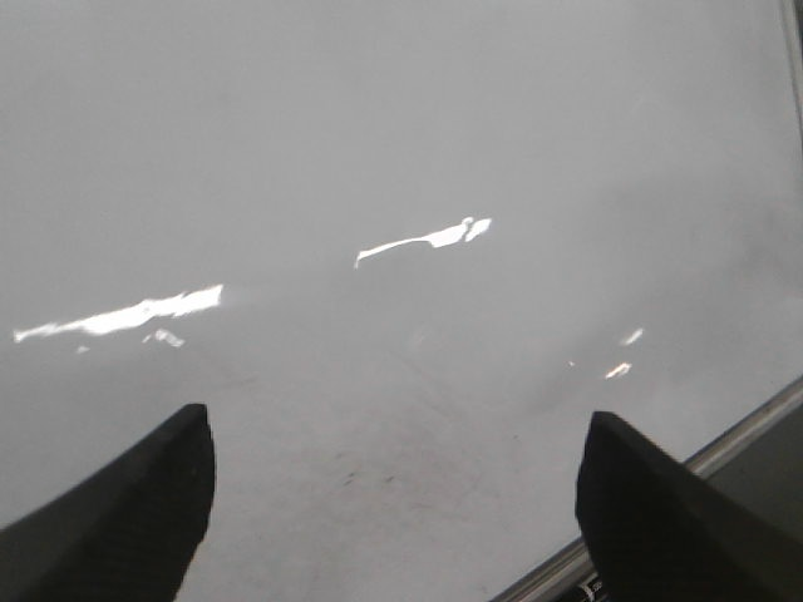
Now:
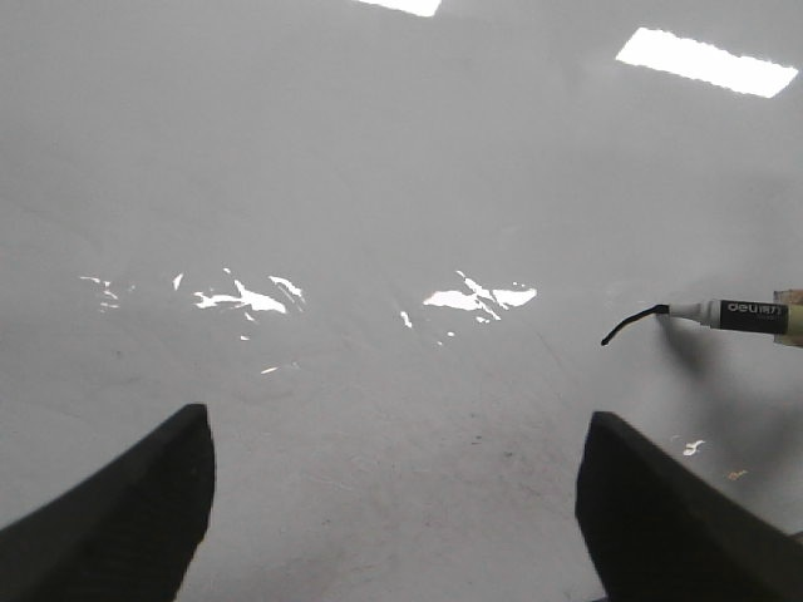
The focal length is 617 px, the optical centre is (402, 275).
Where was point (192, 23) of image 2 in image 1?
out of view
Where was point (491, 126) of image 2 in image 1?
[260, 151]
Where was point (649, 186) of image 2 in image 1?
[458, 164]
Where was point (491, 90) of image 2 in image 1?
[249, 112]
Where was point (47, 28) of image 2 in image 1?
out of view
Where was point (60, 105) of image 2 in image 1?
out of view
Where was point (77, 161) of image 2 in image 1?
out of view
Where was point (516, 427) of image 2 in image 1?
[375, 452]
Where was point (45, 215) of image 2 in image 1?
out of view
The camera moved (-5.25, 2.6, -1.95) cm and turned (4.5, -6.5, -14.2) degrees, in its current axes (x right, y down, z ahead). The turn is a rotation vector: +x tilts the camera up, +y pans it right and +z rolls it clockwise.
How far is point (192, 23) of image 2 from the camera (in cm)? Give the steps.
In image 1: out of view, so can't triangulate
Estimated depth: about 20.2 cm
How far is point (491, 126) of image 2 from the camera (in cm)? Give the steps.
In image 1: (260, 151)
Lens distortion: small
Without the rotation = (260, 151) rotated by (-4.5, 6.5, 14.2) degrees = (361, 180)
Shift in x = 361 - 491 = -130 px
Pixels from centre = 361 - 402 = -41 px
Depth = (focal length * move right - pixels from centre * move ahead) / shift = (617 * (-5.25) - (-41) * (-1.95)) / (-130) = (-3239.25 - 79.95) / (-130) = -3319.2 / (-130) = 25.5 cm
